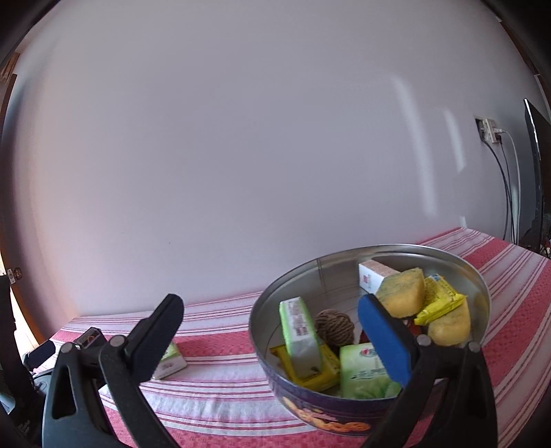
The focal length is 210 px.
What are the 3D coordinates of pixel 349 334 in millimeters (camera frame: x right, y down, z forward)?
(83, 103, 191)

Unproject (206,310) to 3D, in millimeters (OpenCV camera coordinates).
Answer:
(-119, 144, 375)

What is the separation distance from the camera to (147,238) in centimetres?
38.8

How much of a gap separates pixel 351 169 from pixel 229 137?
9.16 inches

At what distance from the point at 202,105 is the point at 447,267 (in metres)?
0.475

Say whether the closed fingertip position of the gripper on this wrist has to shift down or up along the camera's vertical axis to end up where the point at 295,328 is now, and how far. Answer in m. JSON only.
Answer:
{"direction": "down", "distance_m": 0.040}

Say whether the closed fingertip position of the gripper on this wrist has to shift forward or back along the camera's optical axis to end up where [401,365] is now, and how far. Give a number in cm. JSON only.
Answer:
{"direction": "back", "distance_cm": 7.3}

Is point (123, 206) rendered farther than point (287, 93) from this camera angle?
Yes

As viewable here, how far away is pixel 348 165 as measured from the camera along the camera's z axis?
36.0 cm

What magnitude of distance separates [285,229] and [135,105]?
1.371 feet

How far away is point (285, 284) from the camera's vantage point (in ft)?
0.962

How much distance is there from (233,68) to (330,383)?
1.631 ft

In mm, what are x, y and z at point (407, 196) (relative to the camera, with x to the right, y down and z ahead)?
(295, -84, 375)

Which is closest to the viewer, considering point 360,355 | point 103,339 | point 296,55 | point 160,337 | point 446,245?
point 160,337

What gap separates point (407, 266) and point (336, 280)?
0.120 meters

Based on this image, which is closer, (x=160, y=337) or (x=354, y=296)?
(x=160, y=337)

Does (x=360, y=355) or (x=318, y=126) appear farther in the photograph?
(x=318, y=126)

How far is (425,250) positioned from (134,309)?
2.006 feet

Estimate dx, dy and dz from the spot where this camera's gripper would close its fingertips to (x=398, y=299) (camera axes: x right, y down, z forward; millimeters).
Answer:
(125, 26, 43)

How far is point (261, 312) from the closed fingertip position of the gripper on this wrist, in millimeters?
122

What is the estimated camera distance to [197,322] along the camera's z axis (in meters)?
0.339

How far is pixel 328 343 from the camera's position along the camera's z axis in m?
0.195

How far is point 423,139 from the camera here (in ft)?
1.134

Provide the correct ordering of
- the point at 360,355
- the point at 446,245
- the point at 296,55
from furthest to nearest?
the point at 446,245 > the point at 296,55 > the point at 360,355

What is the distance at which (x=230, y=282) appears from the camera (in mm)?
409

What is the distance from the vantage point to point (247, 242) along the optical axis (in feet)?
1.284

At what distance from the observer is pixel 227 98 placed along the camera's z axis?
32.7 centimetres
